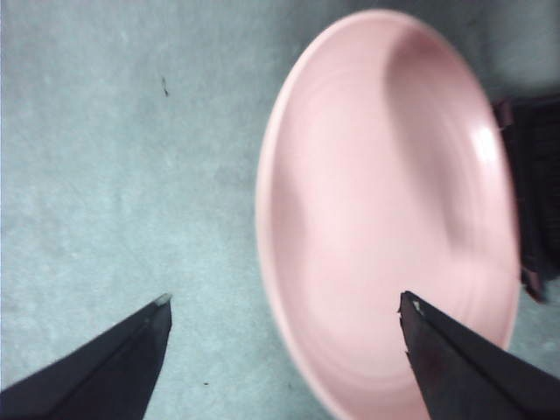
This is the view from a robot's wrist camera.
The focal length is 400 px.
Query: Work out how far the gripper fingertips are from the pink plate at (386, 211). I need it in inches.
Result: 5.2 inches from the fingertips.
